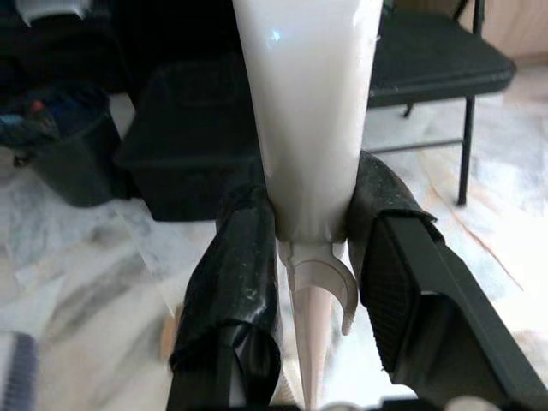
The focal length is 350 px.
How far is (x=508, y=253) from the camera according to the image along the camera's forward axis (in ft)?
2.91

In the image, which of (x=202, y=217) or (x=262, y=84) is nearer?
(x=262, y=84)

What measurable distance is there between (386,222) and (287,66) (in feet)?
0.11

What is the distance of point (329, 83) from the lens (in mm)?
61

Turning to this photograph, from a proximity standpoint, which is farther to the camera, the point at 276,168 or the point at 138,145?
the point at 138,145

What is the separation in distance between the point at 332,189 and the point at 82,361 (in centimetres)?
91.8

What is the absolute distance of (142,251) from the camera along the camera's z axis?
0.93 meters

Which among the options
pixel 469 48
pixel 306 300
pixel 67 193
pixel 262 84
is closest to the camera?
pixel 262 84

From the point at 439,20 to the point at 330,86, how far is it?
986 millimetres

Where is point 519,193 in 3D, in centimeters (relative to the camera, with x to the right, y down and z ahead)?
(70.5, -2.0, 100.2)

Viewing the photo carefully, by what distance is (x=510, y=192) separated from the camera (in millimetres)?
1003

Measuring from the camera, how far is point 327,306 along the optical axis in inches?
4.02

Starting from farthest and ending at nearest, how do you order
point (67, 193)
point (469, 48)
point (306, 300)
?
1. point (67, 193)
2. point (469, 48)
3. point (306, 300)

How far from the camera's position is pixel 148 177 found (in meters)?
0.84

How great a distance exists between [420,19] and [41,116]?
0.98 metres

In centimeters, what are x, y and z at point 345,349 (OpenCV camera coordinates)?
(15.2, 32.1, 74.6)

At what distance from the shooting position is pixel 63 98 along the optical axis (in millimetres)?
912

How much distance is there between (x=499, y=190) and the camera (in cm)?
101.0

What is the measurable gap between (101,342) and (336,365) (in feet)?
1.76

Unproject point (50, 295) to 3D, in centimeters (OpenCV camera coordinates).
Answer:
(-56.3, 24.0, 87.2)

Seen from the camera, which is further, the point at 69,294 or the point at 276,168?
the point at 69,294

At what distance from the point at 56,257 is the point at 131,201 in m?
0.24

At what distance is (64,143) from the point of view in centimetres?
83.9
